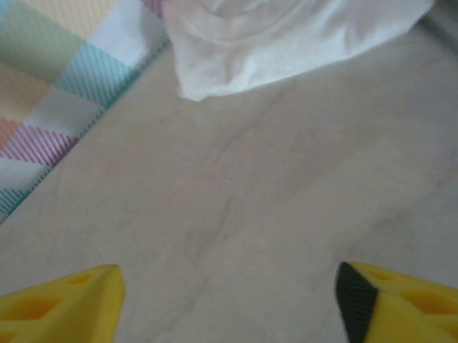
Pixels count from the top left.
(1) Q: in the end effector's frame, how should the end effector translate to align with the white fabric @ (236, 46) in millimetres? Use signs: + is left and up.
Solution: [-10, 61]
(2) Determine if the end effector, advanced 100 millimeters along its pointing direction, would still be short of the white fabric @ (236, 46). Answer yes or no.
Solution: Yes.
